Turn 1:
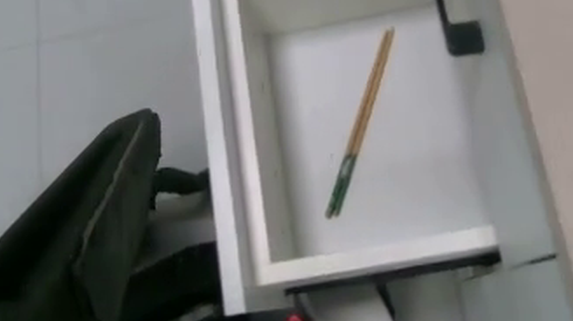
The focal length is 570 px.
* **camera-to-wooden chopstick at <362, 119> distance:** 67.3 cm.
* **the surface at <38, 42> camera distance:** 126.4 cm.
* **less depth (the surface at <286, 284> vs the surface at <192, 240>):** The surface at <286, 284>.
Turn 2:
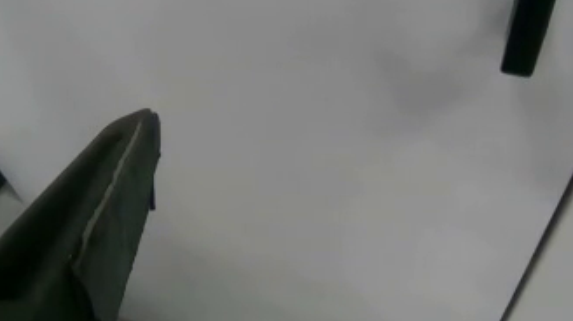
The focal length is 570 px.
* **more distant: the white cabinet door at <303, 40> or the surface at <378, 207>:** The surface at <378, 207>.
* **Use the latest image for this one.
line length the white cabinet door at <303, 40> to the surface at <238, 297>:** 30.6 cm.
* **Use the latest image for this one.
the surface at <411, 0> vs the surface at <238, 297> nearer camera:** The surface at <411, 0>.
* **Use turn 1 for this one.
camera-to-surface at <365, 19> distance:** 69.7 cm.
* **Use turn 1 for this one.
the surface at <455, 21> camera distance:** 41.1 cm.
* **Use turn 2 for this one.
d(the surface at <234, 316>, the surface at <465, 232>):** 28.7 cm.
